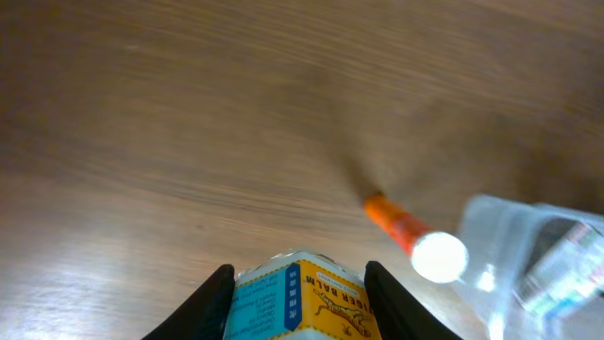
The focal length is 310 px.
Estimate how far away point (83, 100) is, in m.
0.311
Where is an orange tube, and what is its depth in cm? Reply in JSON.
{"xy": [406, 229], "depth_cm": 23.8}
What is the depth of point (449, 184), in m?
0.345
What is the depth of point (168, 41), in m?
0.308
